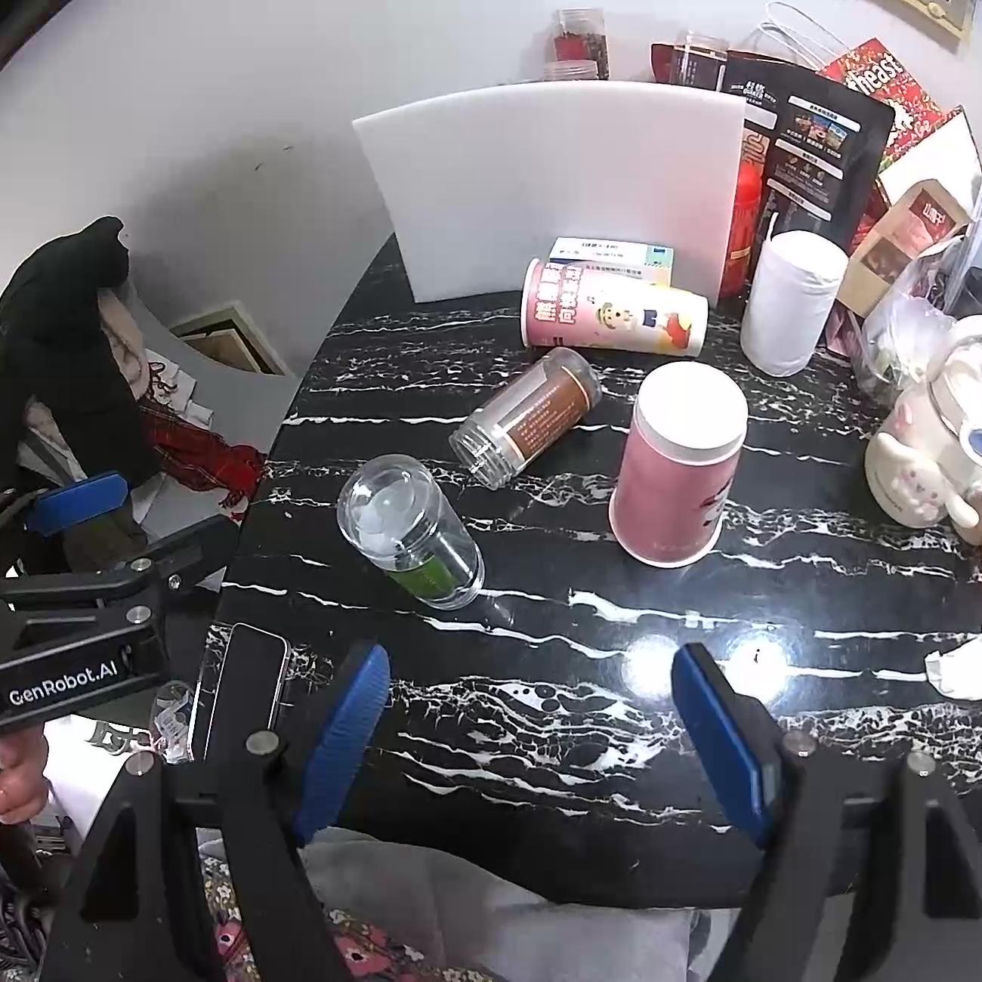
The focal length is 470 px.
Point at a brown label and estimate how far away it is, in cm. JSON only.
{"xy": [559, 403], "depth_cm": 34.8}
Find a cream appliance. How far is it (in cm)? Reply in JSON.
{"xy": [907, 468], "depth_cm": 24.8}
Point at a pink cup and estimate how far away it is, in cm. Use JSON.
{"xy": [689, 414], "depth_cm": 22.5}
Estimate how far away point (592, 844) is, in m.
0.26
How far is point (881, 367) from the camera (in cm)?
32.1
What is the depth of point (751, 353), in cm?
39.6
